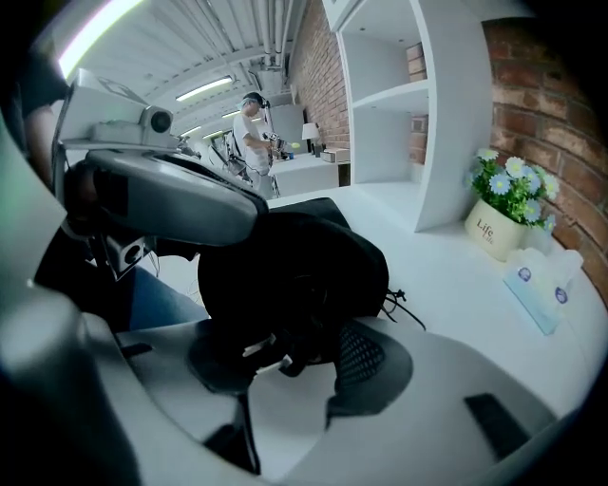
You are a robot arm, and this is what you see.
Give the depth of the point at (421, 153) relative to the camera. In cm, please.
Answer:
40.5 centimetres from the camera.
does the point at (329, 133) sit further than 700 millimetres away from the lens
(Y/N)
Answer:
Y
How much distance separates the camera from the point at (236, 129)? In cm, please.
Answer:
Around 114.9 centimetres.
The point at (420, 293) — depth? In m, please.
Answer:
0.146 metres from the camera.
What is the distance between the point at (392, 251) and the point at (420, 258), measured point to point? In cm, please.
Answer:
My estimate is 4.6 centimetres.
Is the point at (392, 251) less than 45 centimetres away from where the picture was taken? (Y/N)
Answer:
Y
